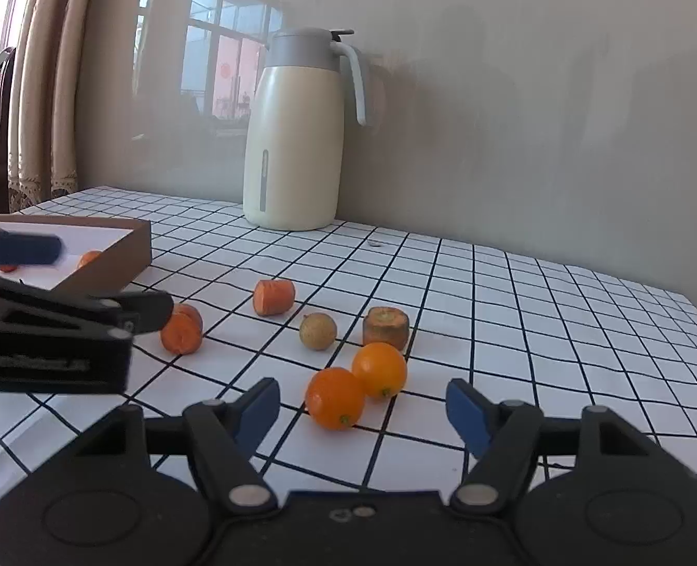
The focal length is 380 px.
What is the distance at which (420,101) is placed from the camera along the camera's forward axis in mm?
497

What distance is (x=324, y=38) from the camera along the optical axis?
41.4 centimetres

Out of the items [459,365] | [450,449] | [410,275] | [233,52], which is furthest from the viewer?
[233,52]

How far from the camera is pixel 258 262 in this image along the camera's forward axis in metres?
0.400

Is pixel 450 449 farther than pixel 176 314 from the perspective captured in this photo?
No

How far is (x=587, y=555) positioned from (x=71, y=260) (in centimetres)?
46.2

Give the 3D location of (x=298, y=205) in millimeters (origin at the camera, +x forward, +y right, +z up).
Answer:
(483, -64, 98)

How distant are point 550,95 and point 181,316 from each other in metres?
0.517

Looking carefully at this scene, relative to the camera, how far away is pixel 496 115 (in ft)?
1.549

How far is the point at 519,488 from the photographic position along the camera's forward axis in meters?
0.058

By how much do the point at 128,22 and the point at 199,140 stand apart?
35.5cm

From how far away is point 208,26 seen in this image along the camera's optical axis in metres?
0.538

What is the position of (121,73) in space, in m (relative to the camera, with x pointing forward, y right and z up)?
(0.615, -0.475, 0.436)

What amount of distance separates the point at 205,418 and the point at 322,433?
0.399 feet

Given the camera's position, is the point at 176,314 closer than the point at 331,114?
Yes

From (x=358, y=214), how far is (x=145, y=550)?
0.558 m

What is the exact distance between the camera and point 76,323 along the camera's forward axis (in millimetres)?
91

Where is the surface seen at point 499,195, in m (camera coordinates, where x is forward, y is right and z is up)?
(0.510, 0.211, 0.125)

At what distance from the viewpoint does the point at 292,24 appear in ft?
1.653

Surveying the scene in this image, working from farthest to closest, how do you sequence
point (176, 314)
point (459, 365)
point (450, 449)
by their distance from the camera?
point (459, 365) > point (176, 314) > point (450, 449)

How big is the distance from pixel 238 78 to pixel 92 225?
1.176 feet

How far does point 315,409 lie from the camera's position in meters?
0.186

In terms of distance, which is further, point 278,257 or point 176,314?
point 278,257
